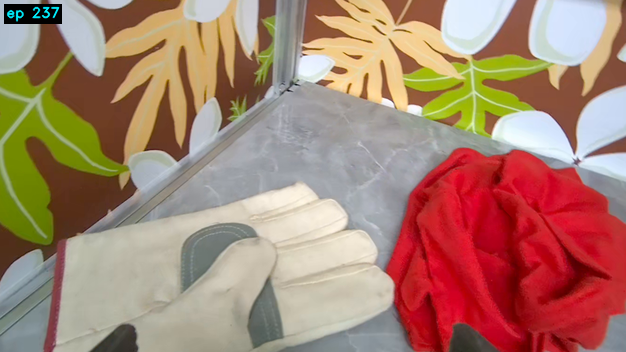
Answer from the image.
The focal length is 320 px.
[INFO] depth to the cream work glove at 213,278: 23cm
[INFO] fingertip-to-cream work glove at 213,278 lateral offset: left: 6cm
